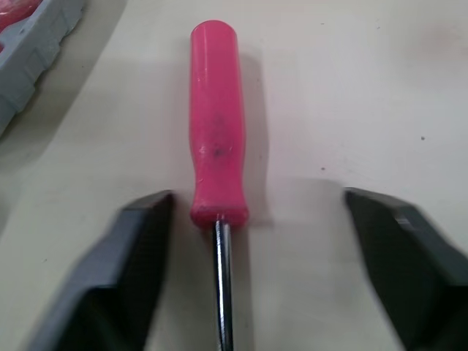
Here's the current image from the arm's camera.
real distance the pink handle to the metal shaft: 53 millimetres.
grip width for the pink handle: 19 millimetres.
